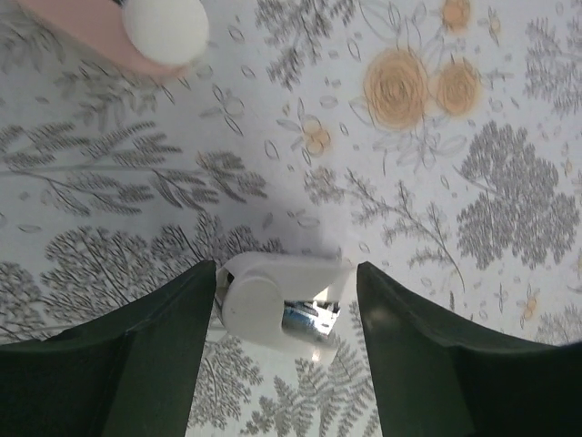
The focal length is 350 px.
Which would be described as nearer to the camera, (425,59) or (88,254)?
(88,254)

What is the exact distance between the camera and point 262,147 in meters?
0.157

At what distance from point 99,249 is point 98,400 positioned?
0.090 m

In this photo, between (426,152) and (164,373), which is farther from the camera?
(426,152)

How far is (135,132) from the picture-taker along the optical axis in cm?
13.7

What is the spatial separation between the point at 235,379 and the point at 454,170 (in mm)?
163

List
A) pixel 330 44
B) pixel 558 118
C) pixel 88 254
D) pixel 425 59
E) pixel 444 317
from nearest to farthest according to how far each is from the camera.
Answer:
pixel 444 317 < pixel 88 254 < pixel 330 44 < pixel 425 59 < pixel 558 118

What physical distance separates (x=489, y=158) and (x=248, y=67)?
0.153 meters

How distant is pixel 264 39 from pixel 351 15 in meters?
0.045

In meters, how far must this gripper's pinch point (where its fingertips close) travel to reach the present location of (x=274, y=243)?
0.021

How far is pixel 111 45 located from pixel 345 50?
3.99 inches

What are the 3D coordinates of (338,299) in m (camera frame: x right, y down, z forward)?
(0.022, 0.037, 0.169)

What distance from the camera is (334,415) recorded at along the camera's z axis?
19.8 cm

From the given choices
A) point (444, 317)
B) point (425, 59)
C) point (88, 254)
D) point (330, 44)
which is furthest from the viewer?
point (425, 59)

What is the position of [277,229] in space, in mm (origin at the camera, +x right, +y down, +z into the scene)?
(-7, 3, 167)

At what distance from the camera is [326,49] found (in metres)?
0.161

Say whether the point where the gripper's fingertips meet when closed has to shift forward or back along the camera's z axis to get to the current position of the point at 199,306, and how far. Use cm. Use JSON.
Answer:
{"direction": "back", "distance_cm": 2.2}

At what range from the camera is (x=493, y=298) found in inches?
9.19

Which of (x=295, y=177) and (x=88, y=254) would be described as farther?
(x=295, y=177)

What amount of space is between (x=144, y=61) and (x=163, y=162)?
0.135ft

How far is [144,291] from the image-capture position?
0.486 ft

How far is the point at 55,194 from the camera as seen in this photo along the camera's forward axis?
13.0 cm

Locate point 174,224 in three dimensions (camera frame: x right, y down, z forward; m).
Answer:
(-0.050, 0.000, 0.148)

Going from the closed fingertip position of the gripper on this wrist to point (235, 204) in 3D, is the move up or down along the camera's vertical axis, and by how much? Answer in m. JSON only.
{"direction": "up", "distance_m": 0.027}

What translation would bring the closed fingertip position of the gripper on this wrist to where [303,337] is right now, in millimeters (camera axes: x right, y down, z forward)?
(8, 31, 5)

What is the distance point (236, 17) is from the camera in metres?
0.144

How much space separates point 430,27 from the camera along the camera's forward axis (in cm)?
18.0
